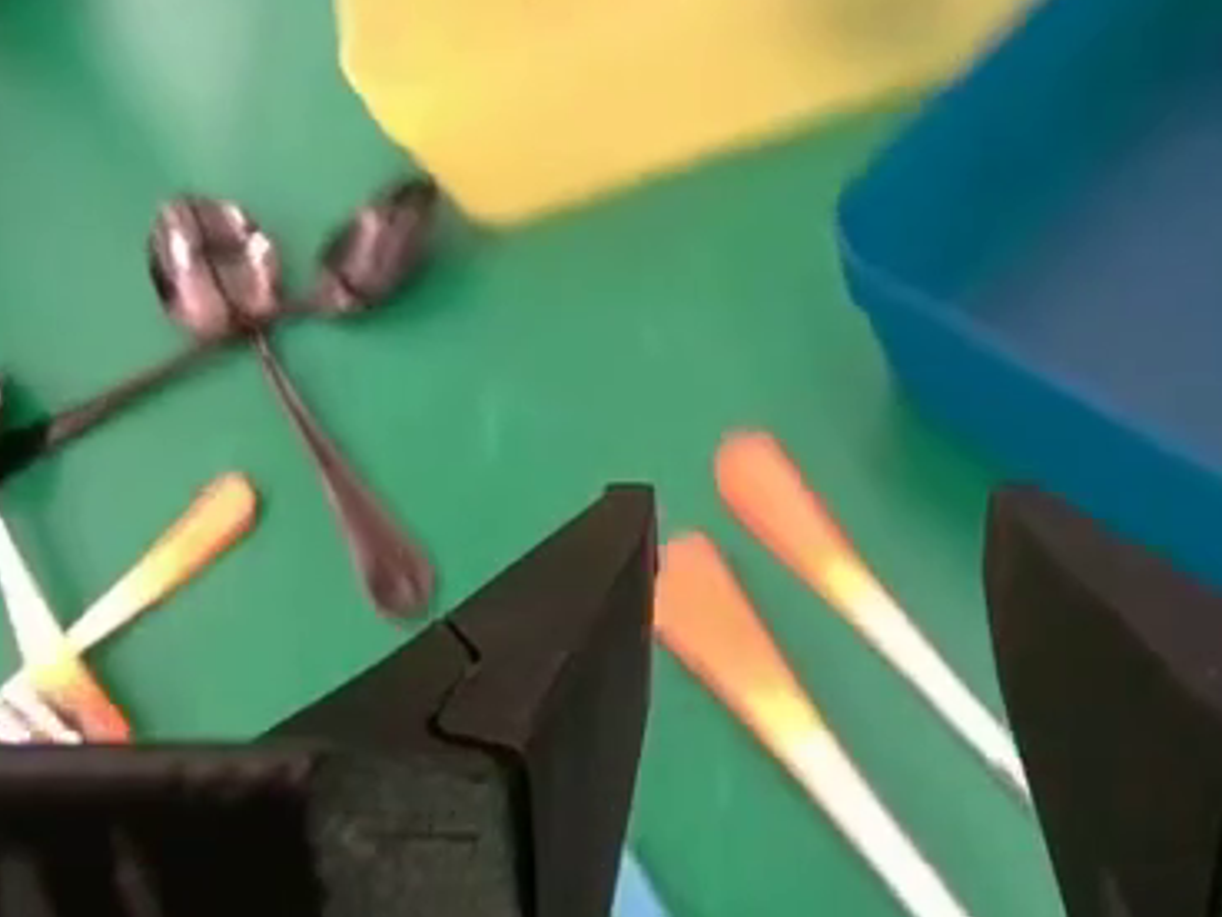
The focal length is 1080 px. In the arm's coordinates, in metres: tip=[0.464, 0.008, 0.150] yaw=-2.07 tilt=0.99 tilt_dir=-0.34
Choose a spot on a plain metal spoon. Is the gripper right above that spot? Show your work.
Plain metal spoon: at (210, 247)
Spot straight below the gripper: (915, 829)
Error right in the picture ≈ -0.195 m
Error up in the picture ≈ 0.169 m
Picture right, in the arm's axes = (cos(yaw), sin(yaw)) = (cos(-2.07), sin(-2.07)) = (-0.479, -0.878)
Picture up, in the arm's axes = (-sin(yaw), cos(yaw)) = (0.878, -0.479)
Move = error right × picture right + error up × picture up = -0.195 × (-0.479, -0.878) + 0.169 × (0.878, -0.479) = (0.242, 0.090) m
Goal = tip + move = (0.464, 0.008) + (0.242, 0.090) = (0.706, 0.098) m
Length of the move = √(0.242² + 0.090²) = 0.258 m
Lined up (within 0.02 m)? 0.258 ≥ 0.02, so no
